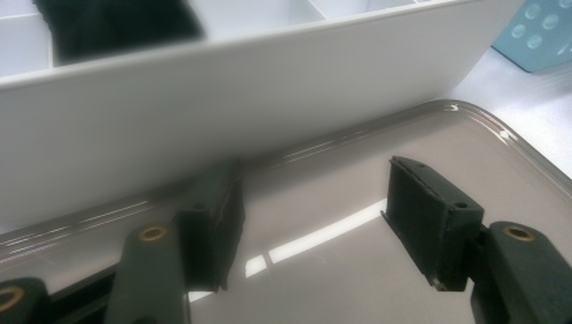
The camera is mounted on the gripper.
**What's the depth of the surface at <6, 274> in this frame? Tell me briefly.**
Around 118 millimetres.

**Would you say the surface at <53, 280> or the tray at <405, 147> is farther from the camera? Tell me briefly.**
I think the tray at <405, 147>.

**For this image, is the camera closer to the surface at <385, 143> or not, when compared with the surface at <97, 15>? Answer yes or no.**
No

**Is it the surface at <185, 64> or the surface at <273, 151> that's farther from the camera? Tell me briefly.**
That's the surface at <273, 151>.

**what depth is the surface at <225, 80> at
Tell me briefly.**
105 millimetres.

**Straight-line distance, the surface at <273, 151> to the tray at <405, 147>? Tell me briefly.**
80 millimetres

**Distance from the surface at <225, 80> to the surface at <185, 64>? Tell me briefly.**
About 16 millimetres.

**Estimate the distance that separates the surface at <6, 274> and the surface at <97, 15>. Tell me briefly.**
The distance is about 109 millimetres.

